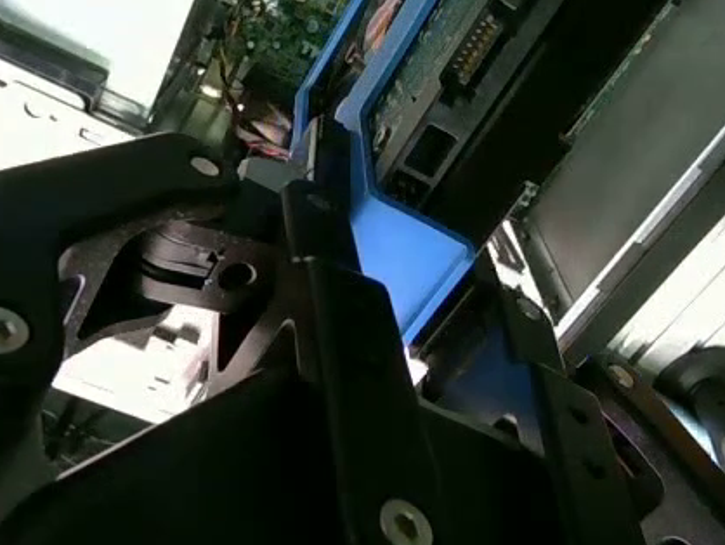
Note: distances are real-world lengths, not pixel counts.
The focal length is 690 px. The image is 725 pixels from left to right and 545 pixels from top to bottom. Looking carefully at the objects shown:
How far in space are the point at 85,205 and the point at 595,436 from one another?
0.075 meters

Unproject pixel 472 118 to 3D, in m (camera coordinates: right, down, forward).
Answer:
(0.021, -0.029, 0.128)

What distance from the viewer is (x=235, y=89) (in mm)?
396

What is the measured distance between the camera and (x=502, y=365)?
0.382 ft

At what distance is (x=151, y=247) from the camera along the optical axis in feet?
0.333

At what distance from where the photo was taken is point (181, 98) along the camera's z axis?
0.377 meters

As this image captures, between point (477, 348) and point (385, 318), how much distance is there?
0.130 ft

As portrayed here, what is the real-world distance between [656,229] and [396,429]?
29.3 centimetres

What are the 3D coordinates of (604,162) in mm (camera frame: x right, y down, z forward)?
(149, -68, 426)

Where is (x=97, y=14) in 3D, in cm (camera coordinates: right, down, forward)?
(-11.3, -11.0, 28.2)

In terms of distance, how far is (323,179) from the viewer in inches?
5.40

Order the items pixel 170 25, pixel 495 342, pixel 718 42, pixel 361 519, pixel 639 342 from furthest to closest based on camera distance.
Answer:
pixel 639 342 > pixel 718 42 > pixel 170 25 > pixel 495 342 > pixel 361 519

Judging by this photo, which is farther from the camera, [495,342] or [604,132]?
[604,132]

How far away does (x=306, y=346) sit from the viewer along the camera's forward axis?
0.086 metres

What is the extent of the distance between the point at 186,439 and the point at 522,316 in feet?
0.242

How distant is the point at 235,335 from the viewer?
0.111m

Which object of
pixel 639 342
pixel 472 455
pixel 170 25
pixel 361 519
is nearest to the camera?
pixel 361 519

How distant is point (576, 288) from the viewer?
1.304 ft

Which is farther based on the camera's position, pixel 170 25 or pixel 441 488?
pixel 170 25

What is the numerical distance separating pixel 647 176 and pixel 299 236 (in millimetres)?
321

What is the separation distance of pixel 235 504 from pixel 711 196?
0.311 m

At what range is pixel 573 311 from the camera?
0.361 metres

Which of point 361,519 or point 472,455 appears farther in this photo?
point 472,455
